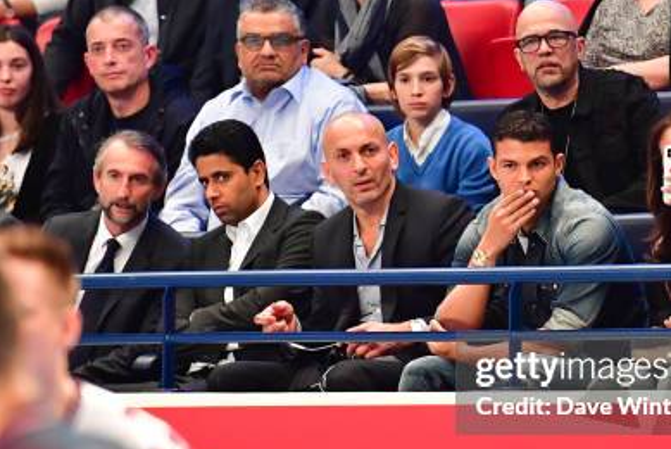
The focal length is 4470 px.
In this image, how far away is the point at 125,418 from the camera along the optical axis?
27.7ft

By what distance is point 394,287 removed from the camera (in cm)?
1644

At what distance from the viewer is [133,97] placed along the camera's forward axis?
19.7 metres

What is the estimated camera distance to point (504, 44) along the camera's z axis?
20786mm

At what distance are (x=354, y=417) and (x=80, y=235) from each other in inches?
94.1

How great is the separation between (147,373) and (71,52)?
5.25 meters

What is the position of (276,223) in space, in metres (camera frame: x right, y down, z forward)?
(-0.23, 0.00, 17.22)

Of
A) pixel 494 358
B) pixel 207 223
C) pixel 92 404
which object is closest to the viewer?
pixel 92 404

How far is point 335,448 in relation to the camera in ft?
51.7

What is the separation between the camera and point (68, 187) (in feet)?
64.1

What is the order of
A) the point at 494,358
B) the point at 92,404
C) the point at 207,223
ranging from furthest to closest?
the point at 207,223 → the point at 494,358 → the point at 92,404

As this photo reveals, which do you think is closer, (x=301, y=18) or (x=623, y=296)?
(x=623, y=296)

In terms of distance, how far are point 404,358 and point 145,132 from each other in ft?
11.8

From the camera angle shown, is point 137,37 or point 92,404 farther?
point 137,37

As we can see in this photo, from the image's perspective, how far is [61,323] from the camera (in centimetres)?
784

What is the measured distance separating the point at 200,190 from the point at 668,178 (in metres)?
3.36

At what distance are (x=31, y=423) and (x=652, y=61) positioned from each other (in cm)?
1230

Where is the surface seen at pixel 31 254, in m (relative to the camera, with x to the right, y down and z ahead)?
(-0.57, 0.06, 8.35)

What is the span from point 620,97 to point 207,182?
1.67 m

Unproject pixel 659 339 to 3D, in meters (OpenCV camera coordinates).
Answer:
(1.11, 0.39, 15.25)

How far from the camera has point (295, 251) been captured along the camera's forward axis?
17.1 meters

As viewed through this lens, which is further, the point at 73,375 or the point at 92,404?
the point at 73,375

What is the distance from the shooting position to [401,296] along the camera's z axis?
16.5 meters
